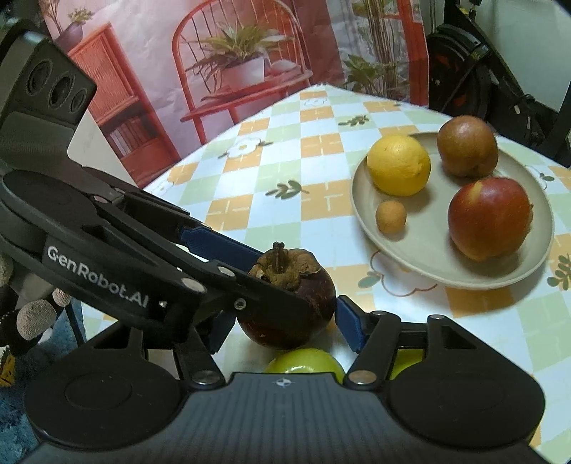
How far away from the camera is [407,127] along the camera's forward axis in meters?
0.31

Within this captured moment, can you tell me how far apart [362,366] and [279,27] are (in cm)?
88.6

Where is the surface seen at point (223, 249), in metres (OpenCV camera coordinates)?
(-0.037, 0.008, 0.161)

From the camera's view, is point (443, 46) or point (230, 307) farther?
point (443, 46)

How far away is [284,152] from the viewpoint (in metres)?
0.34

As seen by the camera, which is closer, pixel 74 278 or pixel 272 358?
pixel 74 278

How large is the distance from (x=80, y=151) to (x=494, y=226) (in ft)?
3.44

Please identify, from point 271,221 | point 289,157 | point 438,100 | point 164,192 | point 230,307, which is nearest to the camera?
point 230,307

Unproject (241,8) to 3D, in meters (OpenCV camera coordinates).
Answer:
(-0.126, -0.671, 0.564)

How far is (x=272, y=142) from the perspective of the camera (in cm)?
36.7

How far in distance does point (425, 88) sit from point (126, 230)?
1166mm

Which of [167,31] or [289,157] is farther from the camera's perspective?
[167,31]

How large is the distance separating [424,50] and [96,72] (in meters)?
1.15

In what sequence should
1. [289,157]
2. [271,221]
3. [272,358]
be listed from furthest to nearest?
[289,157]
[271,221]
[272,358]

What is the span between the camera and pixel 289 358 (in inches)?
4.99

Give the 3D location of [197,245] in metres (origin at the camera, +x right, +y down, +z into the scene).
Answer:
(-0.052, 0.005, 0.155)

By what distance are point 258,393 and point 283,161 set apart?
0.992ft

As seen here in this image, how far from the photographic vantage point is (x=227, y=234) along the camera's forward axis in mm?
264

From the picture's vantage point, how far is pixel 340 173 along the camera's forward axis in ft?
0.92

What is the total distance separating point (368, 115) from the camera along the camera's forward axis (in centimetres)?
36.0

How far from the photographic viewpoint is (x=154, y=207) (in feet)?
0.46

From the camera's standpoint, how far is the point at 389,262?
193mm

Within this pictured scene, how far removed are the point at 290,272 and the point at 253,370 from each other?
0.285ft
